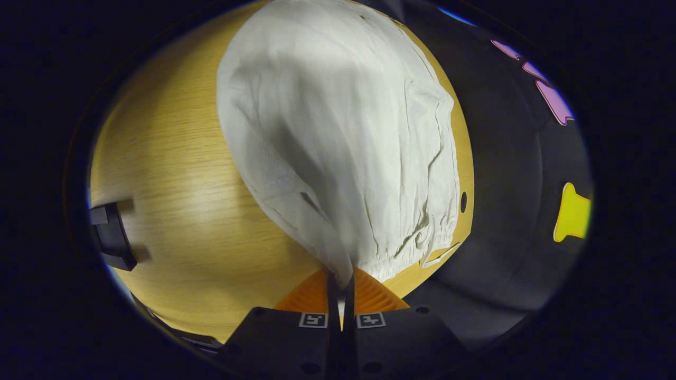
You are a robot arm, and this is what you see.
### Depth-wise, which is further back, the point at (460,256) or the point at (367,172)?
the point at (460,256)

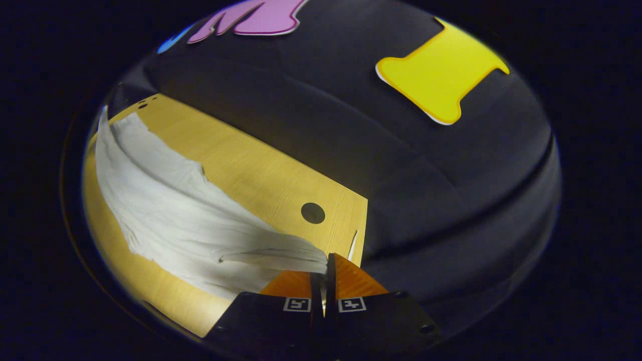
### Depth-wise, which is further back, the point at (358,136) or the point at (333,66)?
the point at (358,136)

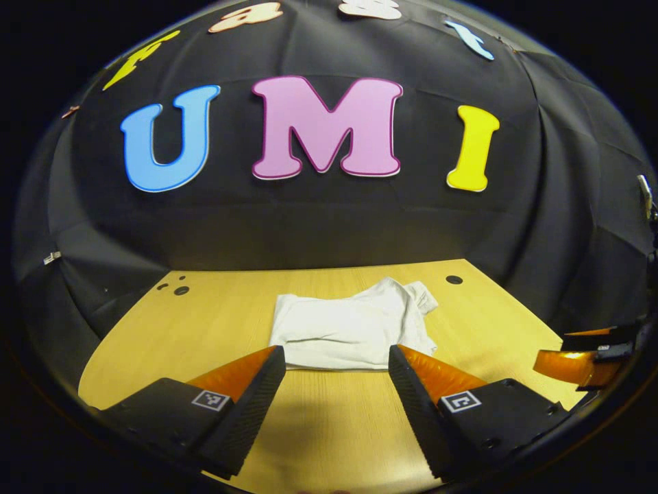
### Depth-wise, which is further back, the point at (218,329) or the point at (473,361)?
the point at (218,329)

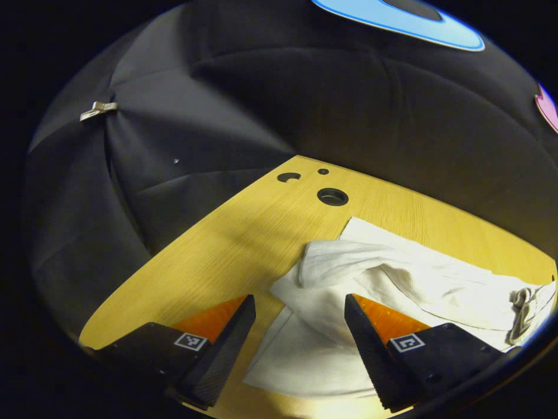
### Depth-wise, which is further back, the point at (414,158) or the point at (414,314)?
the point at (414,158)

